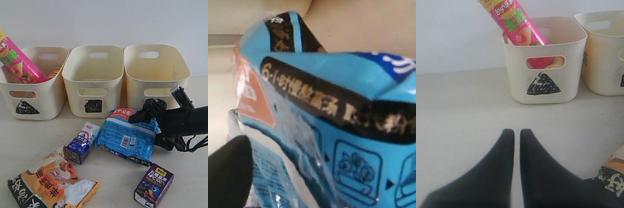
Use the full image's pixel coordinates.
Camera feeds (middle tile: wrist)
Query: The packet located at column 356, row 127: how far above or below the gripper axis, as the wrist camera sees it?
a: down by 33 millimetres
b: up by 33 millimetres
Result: b
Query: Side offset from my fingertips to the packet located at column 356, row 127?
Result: Right by 4 millimetres
